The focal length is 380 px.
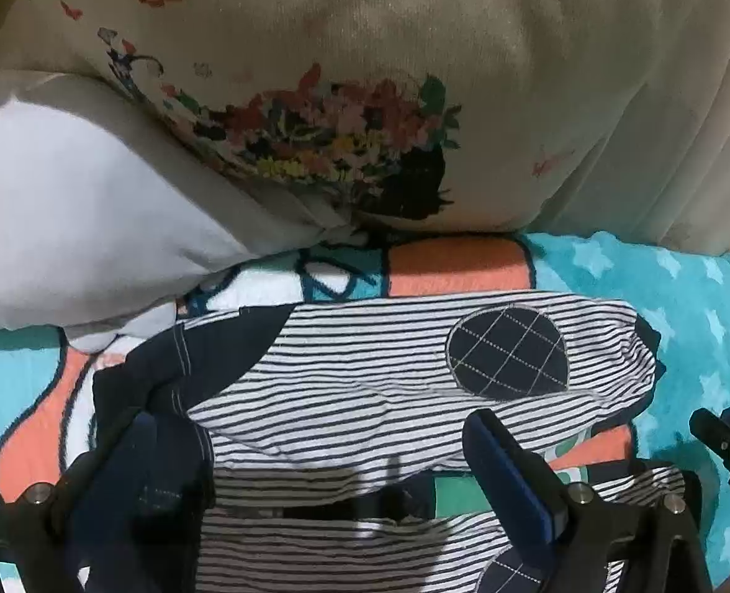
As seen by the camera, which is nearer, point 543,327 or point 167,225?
point 167,225

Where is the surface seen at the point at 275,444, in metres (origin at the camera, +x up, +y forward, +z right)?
(-0.086, 0.205, -0.050)

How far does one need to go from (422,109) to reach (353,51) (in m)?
0.046

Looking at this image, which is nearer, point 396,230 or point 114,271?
point 114,271

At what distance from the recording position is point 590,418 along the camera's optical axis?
8.93 inches

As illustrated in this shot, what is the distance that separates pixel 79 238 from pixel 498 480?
0.791ft

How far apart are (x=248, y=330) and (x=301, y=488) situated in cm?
10.7

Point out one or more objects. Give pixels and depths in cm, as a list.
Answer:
- striped pants (374, 380): 23.6 cm
- floral pillow (344, 69): 14.6 cm
- half-hidden white plush toy (33, 212): 15.9 cm

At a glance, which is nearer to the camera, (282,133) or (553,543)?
(553,543)

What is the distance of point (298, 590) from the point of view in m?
0.173

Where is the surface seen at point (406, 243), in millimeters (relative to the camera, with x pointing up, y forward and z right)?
(45, 324, 36)

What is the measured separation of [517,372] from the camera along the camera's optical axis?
257 millimetres

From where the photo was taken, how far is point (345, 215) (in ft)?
0.971

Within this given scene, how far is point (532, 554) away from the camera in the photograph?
0.066 metres

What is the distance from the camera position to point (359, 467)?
0.202 m

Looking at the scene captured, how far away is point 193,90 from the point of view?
159 millimetres

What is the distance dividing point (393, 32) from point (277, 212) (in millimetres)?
169

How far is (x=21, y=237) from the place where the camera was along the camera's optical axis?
0.526 feet
